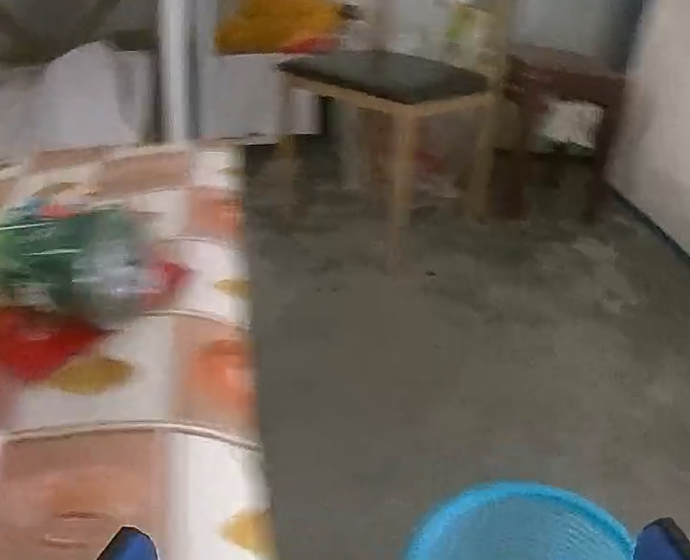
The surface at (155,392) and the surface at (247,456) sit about 6.0 centimetres from each other.
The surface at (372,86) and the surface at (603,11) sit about 108.6 centimetres from each other.
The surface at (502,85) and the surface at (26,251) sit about 127.2 centimetres from each other.
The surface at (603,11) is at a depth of 170.3 centimetres.
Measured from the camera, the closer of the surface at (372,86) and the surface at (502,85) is the surface at (372,86).
